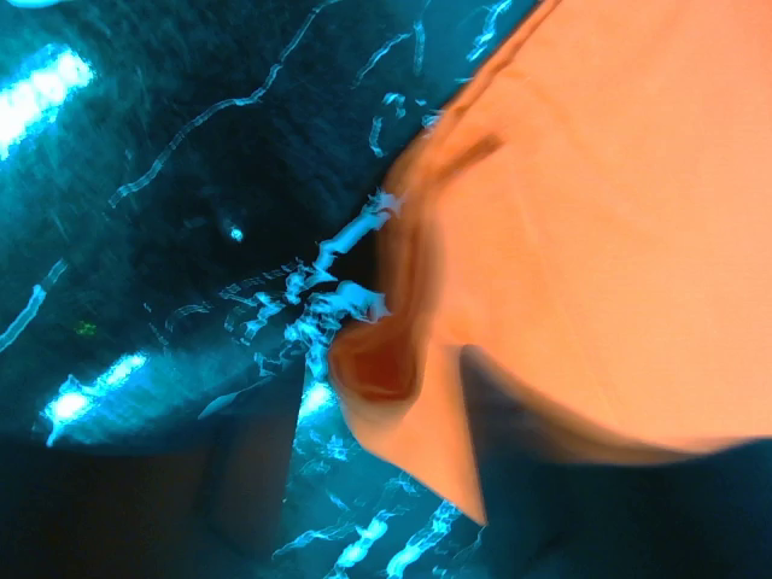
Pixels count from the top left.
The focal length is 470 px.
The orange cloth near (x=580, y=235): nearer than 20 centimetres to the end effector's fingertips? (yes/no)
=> Yes.
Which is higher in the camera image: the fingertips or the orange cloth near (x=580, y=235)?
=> The orange cloth near (x=580, y=235).
